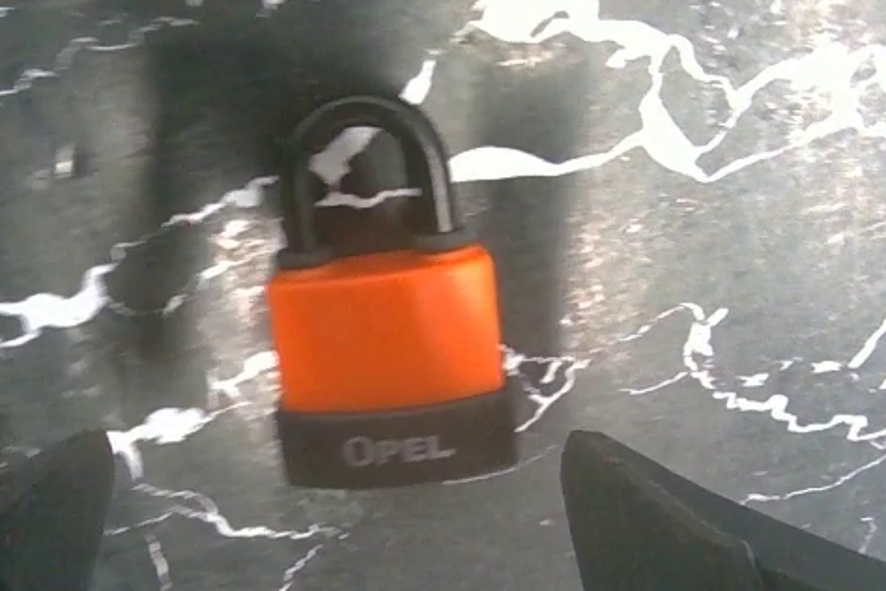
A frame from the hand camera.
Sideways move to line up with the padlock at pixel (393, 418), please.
right by 1.0 cm
